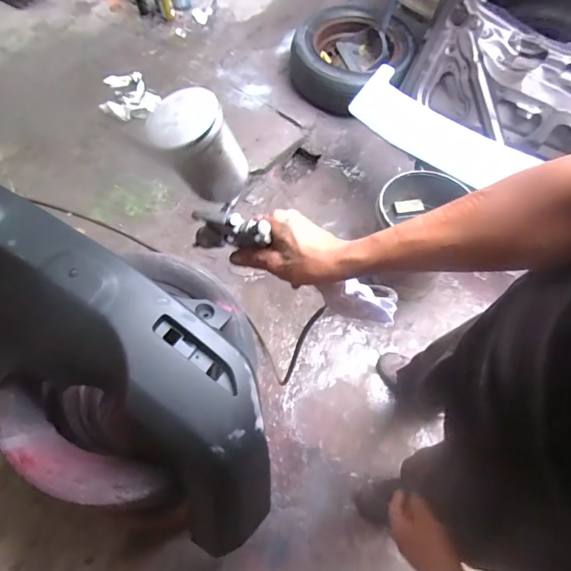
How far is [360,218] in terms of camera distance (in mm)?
1734

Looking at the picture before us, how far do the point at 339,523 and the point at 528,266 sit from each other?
42.75 inches

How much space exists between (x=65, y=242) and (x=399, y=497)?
0.72 m

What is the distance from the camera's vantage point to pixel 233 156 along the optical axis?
0.46 meters

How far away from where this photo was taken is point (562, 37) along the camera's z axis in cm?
144.3

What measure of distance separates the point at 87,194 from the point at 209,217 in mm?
1572

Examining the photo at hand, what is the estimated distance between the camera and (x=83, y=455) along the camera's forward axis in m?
0.82

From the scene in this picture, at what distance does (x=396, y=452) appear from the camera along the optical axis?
1262mm

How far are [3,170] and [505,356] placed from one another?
2.18 meters

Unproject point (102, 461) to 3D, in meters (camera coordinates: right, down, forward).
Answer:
(-0.356, 0.342, 0.819)

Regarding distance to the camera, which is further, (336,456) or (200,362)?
(336,456)

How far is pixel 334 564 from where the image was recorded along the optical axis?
1.12 meters

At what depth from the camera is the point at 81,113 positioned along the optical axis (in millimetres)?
1999

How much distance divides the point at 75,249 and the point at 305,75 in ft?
4.81

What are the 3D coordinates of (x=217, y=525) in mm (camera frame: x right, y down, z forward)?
(-143, 509, 888)

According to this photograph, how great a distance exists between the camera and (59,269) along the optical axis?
0.75 meters

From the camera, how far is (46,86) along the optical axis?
2109 millimetres

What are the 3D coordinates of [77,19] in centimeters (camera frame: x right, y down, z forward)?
(-113.2, -144.7, 229.0)

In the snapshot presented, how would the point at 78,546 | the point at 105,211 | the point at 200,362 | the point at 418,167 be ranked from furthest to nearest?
the point at 105,211, the point at 418,167, the point at 78,546, the point at 200,362

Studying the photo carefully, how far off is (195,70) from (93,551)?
1.97 m

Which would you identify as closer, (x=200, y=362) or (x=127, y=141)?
(x=200, y=362)

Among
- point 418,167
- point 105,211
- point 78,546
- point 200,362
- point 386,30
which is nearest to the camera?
point 200,362

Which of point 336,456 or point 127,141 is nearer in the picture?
point 336,456
